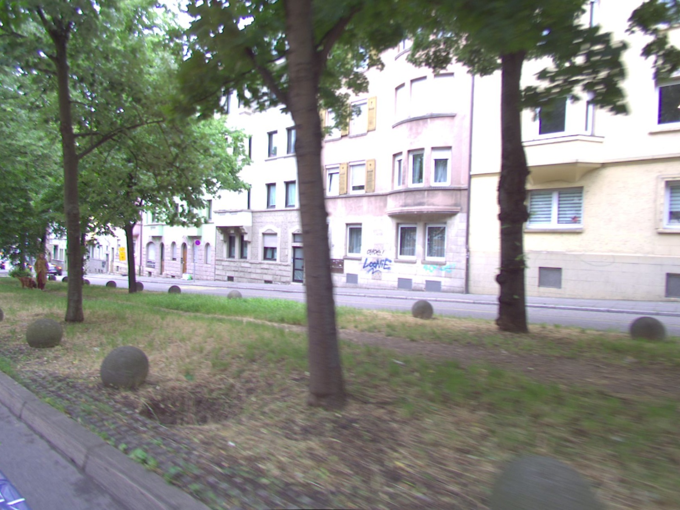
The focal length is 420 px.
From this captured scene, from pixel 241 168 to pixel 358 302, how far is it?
8.14 metres

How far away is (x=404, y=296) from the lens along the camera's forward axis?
61.1 feet

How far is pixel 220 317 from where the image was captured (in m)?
10.1

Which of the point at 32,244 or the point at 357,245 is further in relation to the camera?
the point at 32,244

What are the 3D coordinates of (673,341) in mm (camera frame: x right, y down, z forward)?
(4889, 1234, 6514)

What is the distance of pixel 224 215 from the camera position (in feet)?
93.5

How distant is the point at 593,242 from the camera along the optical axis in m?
15.7

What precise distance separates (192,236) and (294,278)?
440 inches

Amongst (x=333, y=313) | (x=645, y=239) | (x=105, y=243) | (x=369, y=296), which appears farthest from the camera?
(x=105, y=243)

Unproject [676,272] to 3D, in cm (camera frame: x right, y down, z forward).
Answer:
(1080, 53, 1426)

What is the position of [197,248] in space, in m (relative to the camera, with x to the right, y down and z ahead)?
(-11.06, -0.47, 32.42)

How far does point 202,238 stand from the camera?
31876 millimetres

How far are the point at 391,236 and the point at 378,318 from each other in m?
12.4

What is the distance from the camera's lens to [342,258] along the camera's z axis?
22.9m

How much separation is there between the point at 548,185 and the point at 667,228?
3.91 m

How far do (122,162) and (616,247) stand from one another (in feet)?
52.3

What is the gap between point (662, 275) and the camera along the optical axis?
14.5 metres

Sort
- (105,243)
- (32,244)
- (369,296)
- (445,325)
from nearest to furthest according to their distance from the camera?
(445,325)
(369,296)
(32,244)
(105,243)

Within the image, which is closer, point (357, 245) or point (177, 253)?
point (357, 245)

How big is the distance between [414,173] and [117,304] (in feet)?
45.2

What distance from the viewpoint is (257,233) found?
1081 inches

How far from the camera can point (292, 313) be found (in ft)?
31.4
